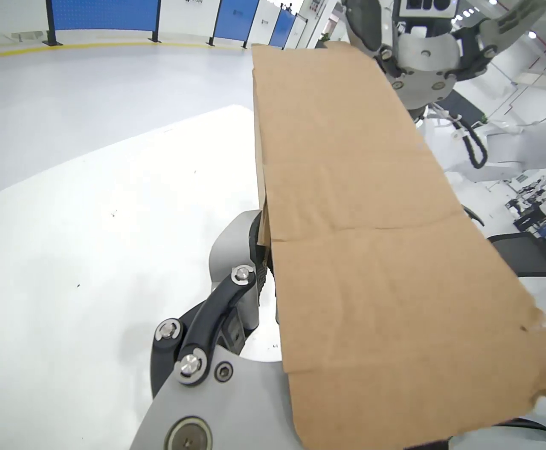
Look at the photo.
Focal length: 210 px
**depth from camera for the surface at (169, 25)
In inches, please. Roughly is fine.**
109 inches

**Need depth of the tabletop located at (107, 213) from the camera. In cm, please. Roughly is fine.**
29 centimetres

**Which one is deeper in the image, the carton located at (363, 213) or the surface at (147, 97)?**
the surface at (147, 97)

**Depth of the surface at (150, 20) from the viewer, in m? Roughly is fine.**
2.49 metres

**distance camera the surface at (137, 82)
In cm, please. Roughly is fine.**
185 centimetres

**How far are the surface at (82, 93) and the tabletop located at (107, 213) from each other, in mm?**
1945 millimetres

